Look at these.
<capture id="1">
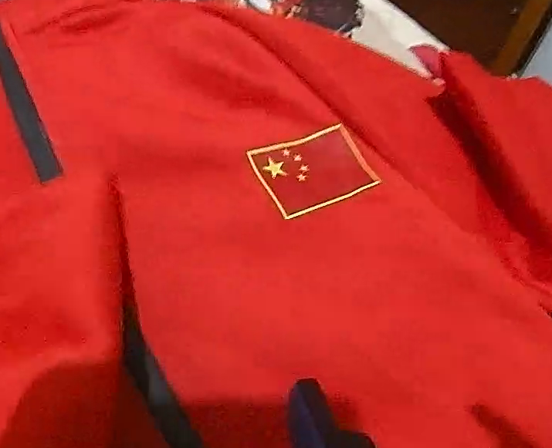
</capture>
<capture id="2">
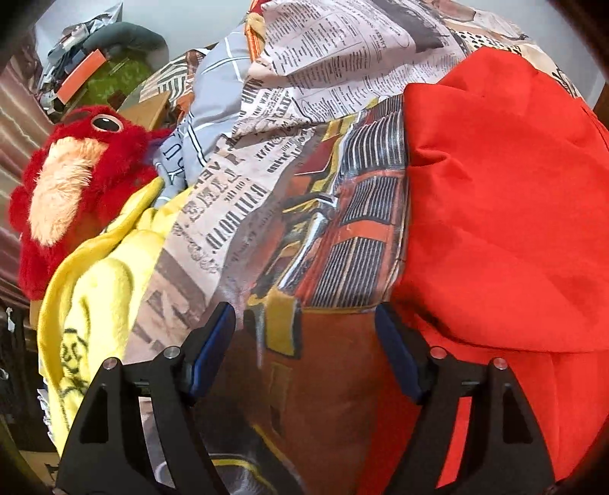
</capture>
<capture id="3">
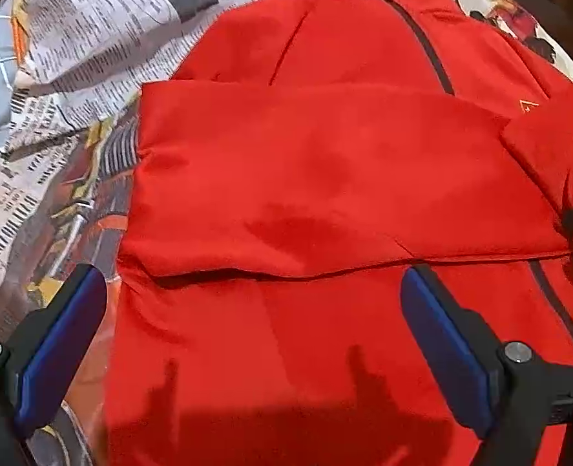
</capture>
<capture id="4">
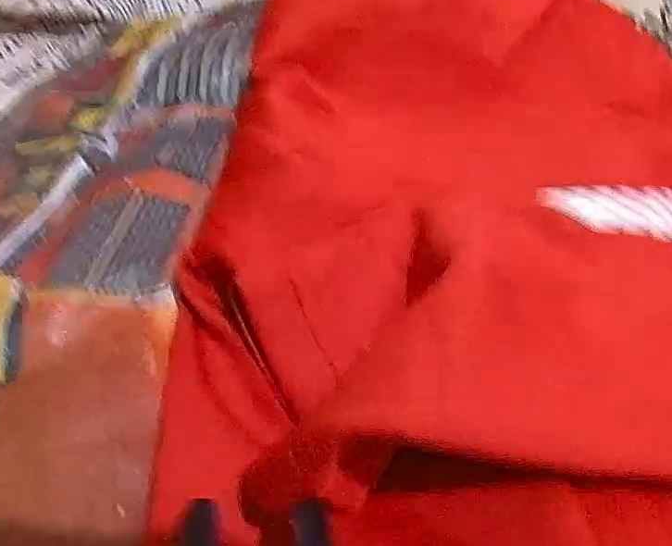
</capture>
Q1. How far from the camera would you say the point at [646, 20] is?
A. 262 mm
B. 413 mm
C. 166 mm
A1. B

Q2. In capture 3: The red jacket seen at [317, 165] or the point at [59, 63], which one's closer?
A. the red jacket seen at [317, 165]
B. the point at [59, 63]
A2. A

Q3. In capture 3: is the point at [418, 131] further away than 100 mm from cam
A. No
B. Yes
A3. B

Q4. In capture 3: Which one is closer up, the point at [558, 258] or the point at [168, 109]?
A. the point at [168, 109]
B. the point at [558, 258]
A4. B

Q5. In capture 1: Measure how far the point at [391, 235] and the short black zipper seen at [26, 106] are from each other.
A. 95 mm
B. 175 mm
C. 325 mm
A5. B

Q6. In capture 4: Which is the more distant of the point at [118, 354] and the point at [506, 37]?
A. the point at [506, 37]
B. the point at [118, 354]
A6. A

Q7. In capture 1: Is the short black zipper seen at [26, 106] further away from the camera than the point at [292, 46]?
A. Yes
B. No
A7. B

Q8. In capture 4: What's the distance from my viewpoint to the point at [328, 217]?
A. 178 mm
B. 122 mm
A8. A

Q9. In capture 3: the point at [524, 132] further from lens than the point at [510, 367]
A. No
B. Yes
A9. B

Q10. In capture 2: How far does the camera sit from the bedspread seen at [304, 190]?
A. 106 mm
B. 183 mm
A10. B

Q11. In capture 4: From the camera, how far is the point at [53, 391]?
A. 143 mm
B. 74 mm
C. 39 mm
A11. A

